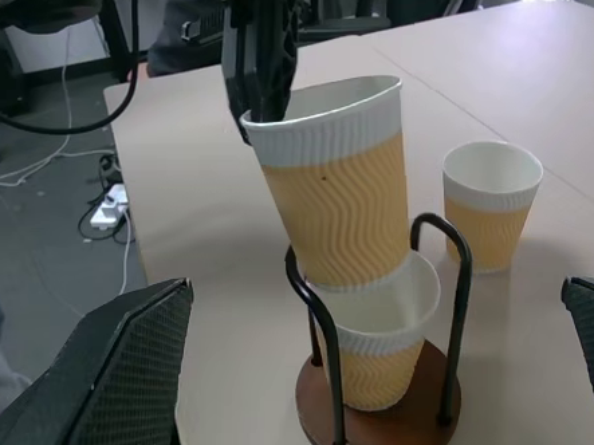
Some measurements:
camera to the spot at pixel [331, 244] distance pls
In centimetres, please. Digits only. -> 23.6
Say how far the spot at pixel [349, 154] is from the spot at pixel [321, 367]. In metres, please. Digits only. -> 0.179
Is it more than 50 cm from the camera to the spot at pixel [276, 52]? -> No
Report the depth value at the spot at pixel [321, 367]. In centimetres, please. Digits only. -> 34.2
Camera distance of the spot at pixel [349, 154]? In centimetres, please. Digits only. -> 21.0
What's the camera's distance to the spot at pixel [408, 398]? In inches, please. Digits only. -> 12.4
